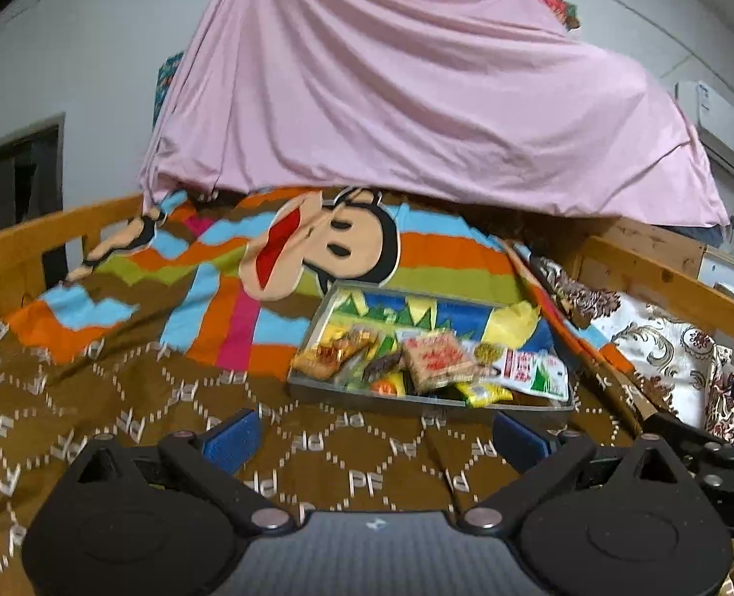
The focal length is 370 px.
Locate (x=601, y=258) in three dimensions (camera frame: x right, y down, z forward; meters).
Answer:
(0.545, -0.102, 0.719)

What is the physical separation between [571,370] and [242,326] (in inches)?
18.87

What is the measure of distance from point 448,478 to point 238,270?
0.437 m

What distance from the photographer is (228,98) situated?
84.0 centimetres

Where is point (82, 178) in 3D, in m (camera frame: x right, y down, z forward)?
(-1.076, -0.475, 1.006)

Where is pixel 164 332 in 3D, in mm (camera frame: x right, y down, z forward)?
(-246, 38, 391)

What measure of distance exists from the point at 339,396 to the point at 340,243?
0.354 meters

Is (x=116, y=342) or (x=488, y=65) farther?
(x=488, y=65)

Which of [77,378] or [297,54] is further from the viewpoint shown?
[297,54]

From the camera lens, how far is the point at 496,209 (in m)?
0.892

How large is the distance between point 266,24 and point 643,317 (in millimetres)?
1169

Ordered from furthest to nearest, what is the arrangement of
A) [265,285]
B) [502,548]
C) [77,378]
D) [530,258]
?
[530,258]
[265,285]
[77,378]
[502,548]

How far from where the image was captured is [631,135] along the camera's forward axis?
640mm

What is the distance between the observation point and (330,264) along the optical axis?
2.124 ft

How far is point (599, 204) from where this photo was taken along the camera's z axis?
69.4 cm

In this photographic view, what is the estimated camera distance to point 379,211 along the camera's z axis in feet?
2.457

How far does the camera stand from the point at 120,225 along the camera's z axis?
67.5 centimetres

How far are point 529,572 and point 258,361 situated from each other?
43.5 centimetres

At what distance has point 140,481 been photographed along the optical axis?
0.063 metres

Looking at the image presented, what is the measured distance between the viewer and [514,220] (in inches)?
38.50

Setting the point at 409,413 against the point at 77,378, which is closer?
the point at 77,378

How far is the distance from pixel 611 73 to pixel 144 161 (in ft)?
3.978

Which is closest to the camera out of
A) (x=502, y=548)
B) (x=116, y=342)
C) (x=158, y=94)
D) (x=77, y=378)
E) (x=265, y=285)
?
(x=502, y=548)
